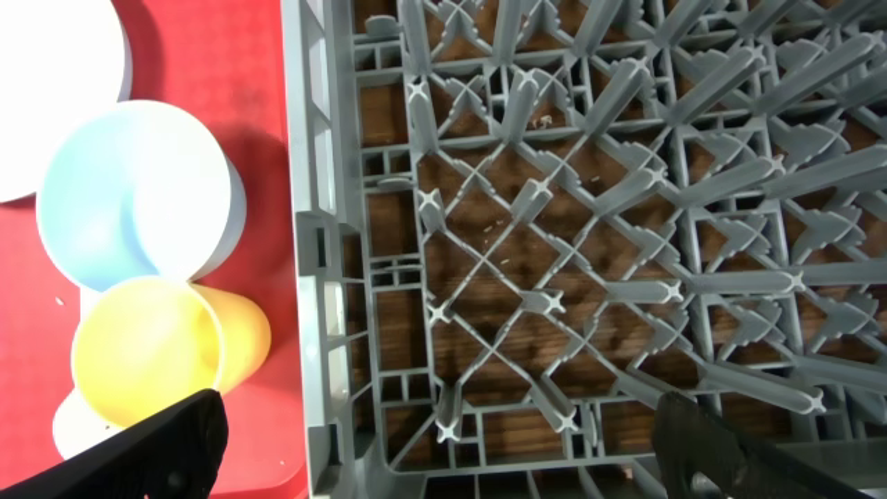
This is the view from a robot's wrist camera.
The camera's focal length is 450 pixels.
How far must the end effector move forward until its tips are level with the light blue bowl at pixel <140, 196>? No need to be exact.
22 centimetres
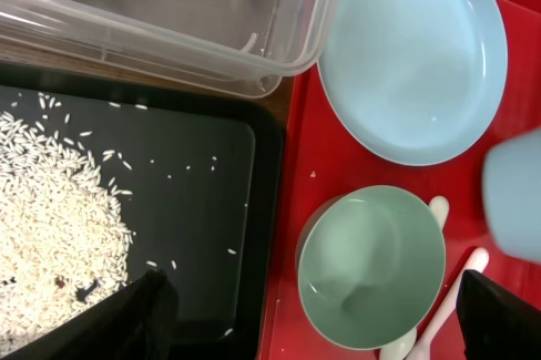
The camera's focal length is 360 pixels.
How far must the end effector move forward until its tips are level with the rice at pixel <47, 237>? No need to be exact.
11 centimetres
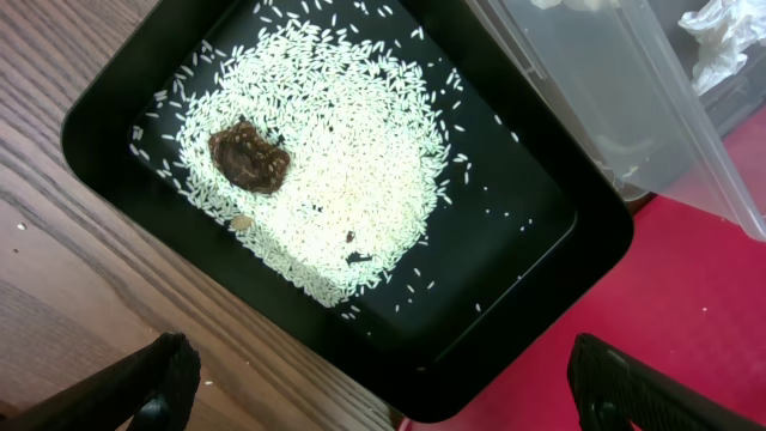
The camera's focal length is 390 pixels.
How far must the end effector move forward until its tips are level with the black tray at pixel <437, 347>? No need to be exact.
14 centimetres
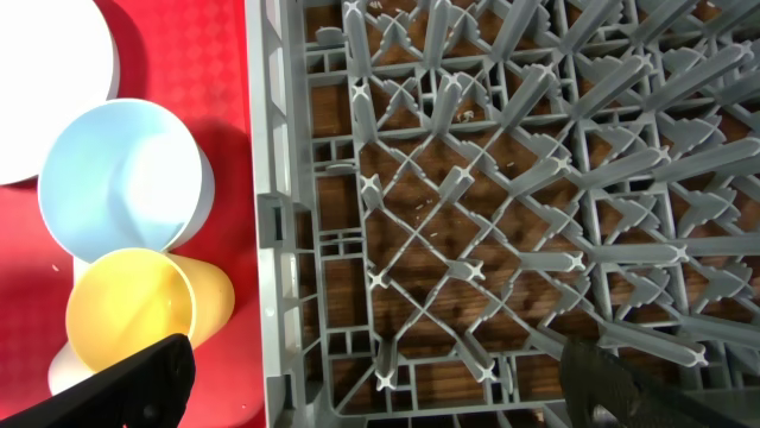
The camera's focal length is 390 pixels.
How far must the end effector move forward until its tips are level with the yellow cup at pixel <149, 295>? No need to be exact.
16 centimetres
